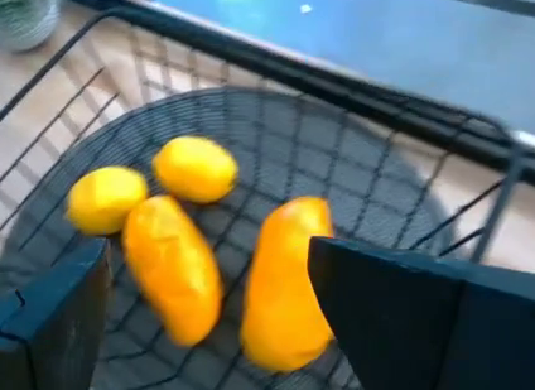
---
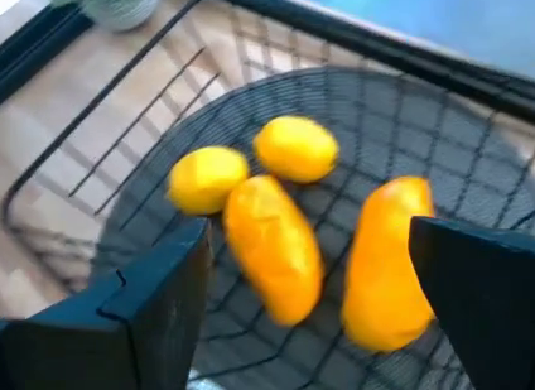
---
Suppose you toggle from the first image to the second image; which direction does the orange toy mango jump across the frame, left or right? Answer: right
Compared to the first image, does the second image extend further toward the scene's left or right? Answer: left
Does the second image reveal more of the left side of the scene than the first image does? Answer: yes
